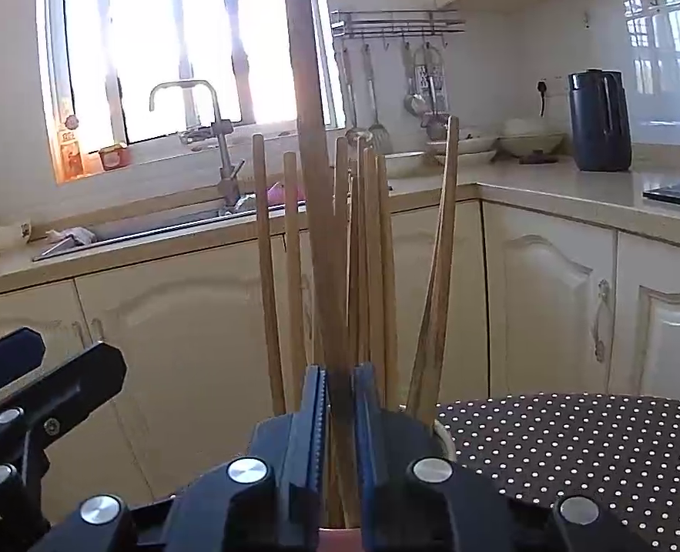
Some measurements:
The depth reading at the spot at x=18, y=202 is 1.2 meters.
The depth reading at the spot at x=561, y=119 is 1.5 meters.
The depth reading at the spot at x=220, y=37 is 1.4 meters.
